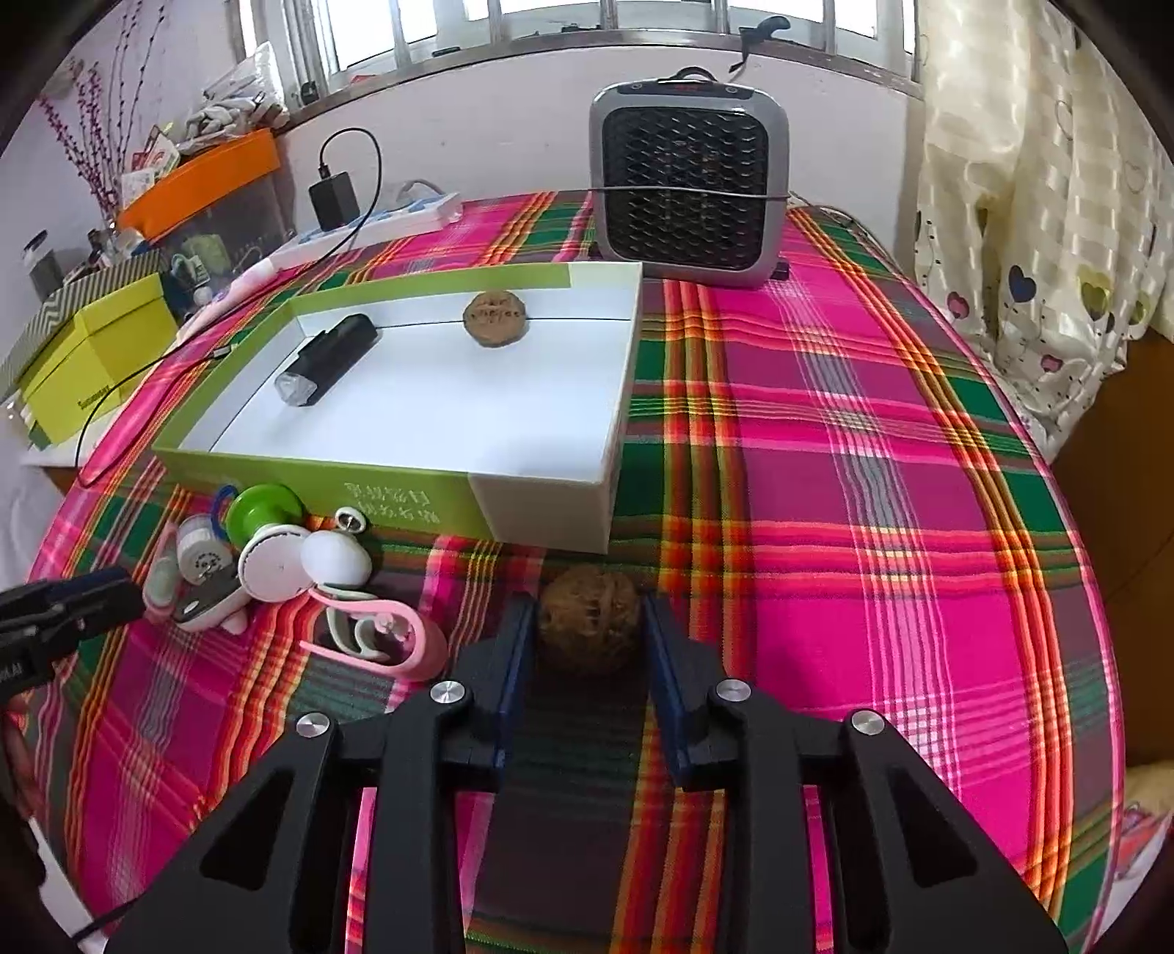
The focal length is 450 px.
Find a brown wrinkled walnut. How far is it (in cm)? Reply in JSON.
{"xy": [589, 621], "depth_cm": 10.8}
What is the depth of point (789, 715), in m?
0.068
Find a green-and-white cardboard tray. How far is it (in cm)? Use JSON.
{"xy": [544, 507], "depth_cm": 12.5}
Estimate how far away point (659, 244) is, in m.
0.234
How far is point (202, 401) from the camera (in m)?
0.188
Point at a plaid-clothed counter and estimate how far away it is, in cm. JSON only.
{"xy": [844, 514], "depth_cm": 14.3}
